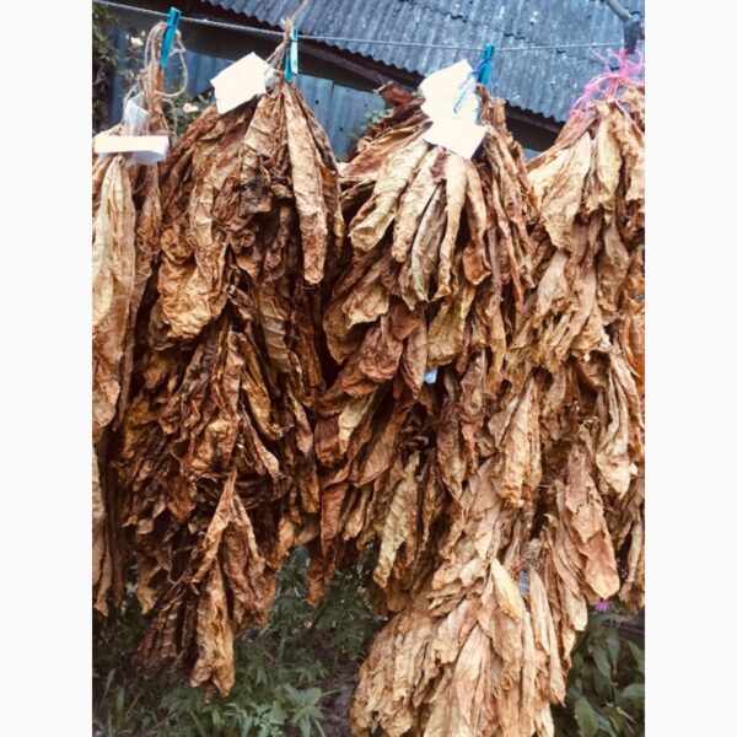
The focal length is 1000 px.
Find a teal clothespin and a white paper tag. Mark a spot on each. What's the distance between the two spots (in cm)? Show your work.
Teal clothespin: at (168, 36), depth ≈ 121.5 cm
White paper tag: at (446, 112), depth ≈ 122.2 cm
Difference across the image ≈ 35.0 cm
Depth difference = 122.2 - 121.5 = 0.7 cm
Straight-line distance = sqrt(difference across the image^2 + depth difference^2) = sqrt(35.0^2 + 0.7^2) = 35.0 cm
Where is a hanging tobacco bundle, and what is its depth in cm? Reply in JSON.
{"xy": [230, 378], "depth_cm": 119.2}
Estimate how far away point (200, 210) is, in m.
1.18
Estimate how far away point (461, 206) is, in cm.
118.7
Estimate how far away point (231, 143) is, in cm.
120.1
